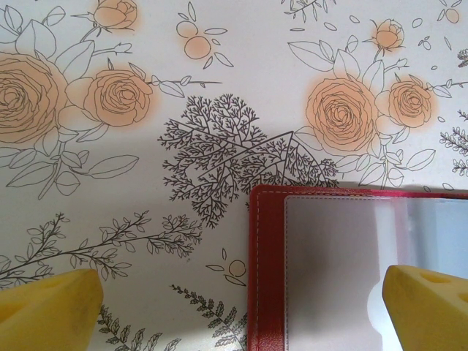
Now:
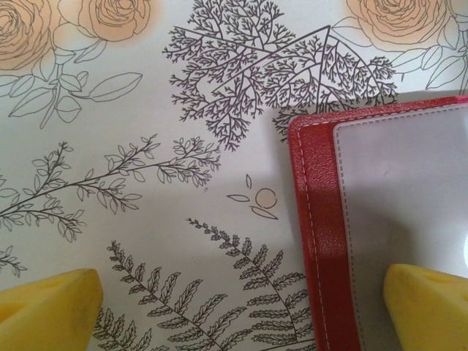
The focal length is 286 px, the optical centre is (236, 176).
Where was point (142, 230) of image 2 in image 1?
[130, 295]
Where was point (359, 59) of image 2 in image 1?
[313, 159]
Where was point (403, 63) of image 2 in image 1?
[343, 165]
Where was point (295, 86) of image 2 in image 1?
[264, 177]
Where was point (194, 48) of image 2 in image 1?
[185, 139]
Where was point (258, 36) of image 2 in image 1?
[238, 134]
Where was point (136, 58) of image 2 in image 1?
[134, 142]
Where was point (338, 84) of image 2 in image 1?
[297, 178]
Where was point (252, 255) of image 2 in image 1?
[224, 316]
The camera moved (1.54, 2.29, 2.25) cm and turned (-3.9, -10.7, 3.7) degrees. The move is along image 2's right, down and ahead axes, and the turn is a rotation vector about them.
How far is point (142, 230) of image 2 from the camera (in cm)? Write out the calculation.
Same point in image 1: (130, 295)
Lens distortion: small
With the camera's turn undone = (130, 295) rotated by (3.9, 10.7, -3.7) degrees = (196, 272)
Parallax in x = 196 - 142 = 54 px
Pixels from centre = 196 - 236 = -40 px
Depth = (focal length × move right - pixels from centre × move ahead) / parallax = (286 × 1.54 - (-40) × 2.25) / 54 = (440.44 - (-90)) / 54 = 530.44 / 54 = 9.8 cm
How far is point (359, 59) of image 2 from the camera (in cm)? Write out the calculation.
Same point in image 1: (313, 159)
Lens distortion: small
With the camera's turn undone = (313, 159) rotated by (3.9, 10.7, -3.7) degrees = (373, 130)
Parallax in y = 130 - 59 = 71 px
Pixels from centre = 130 - 176 = -46 px
Depth = (focal length × move down - pixels from centre × move ahead) / parallax = (286 × 2.29 - (-46) × 2.25) / 71 = (654.94 - (-103.5)) / 71 = 758.44 / 71 = 10.7 cm
